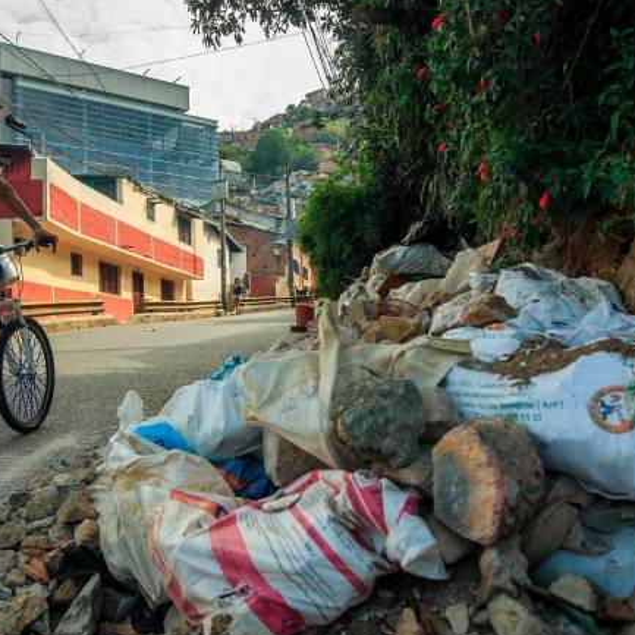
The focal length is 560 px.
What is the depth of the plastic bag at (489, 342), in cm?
172.5
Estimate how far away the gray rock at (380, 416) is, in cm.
136.5
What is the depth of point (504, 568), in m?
1.146
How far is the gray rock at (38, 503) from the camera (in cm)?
201.2
